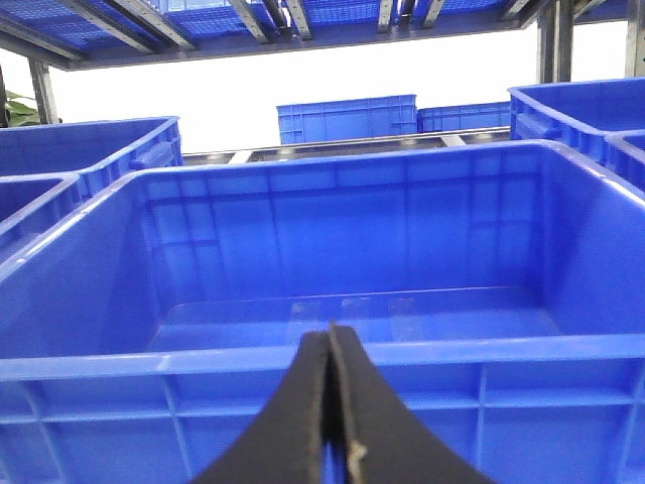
> Estimate how far from the lens pixel [290, 445] is. (in centimetres) Leave out the unit.
7.0
> What's the distance to pixel [524, 323] from the camera position (centimetres)? Leave out the unit.
48.9
> Distance of pixel [100, 262] from the lens (centimetres)? Leave out the unit.
42.8
> Identify whichever of pixel [483, 370] and pixel [439, 333] lies farther from the camera.
pixel [439, 333]
> What distance is there between pixel [55, 448] and pixel [439, 333] (centimetres)? Leave out the unit.
34.7
> What depth does the camera see pixel [55, 448] at (centimetres)? Leave out the unit.
24.1
> How far away does pixel [163, 453] sit from the point where this was shot (centimetres)? Leave out the unit.
24.1
